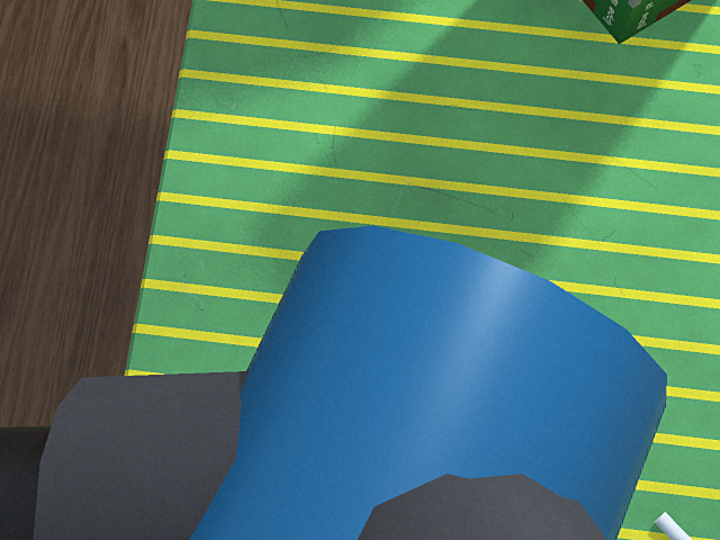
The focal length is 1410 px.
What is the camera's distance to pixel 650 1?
0.682 m

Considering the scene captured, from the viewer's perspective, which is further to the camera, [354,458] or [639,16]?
[639,16]

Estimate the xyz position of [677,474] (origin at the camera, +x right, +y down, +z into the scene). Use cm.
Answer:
(14.2, 9.1, 63.1)

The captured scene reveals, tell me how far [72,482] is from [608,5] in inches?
18.80

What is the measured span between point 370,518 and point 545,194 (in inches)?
17.05

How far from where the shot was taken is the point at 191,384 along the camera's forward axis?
0.305 m

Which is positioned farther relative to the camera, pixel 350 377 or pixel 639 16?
pixel 639 16

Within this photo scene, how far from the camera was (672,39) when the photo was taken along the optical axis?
0.709 meters

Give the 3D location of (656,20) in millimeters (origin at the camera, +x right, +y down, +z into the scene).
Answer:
(149, -125, 710)

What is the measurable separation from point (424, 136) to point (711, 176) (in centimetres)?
13.9

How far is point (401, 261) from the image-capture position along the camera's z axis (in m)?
0.285

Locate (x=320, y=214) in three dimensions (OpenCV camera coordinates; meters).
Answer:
(-0.019, -0.027, 0.673)

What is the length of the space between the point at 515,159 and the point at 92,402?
41.4cm

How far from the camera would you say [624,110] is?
2.279ft

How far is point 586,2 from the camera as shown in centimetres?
71.3

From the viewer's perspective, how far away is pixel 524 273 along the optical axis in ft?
0.920

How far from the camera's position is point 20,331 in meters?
1.478

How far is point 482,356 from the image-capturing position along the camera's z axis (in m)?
0.274

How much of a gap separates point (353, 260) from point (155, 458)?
57 mm

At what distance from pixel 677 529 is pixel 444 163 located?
202 millimetres
